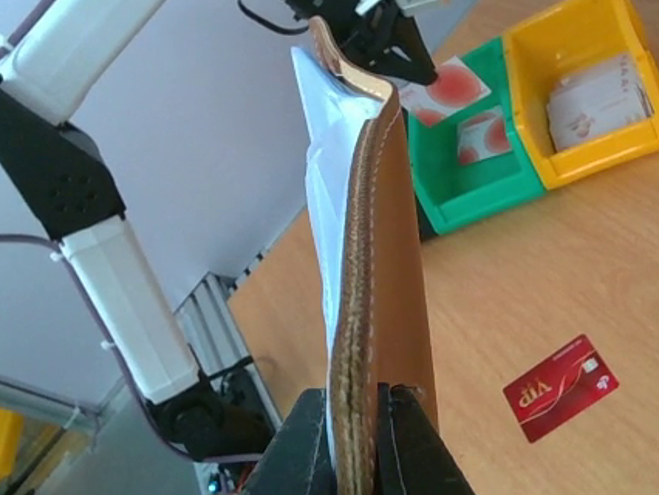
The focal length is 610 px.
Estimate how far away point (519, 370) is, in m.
0.52
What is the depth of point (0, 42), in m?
0.46
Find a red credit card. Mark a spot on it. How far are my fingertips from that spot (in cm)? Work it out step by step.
Where the fingertips would meet: at (356, 419), depth ≈ 9.5 cm
Red credit card: at (571, 379), depth ≈ 48.7 cm
Ahead = object depth − fingertip depth = 48.7 − 9.5 = 39.2 cm
Right of the fingertips ≈ 17.5 cm
Down from the fingertips ≈ 10.7 cm
Total distance = √(ahead² + right² + down²) = √(39.2² + 17.5² + 10.7²) = 44.2 cm
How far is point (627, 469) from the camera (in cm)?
42.8
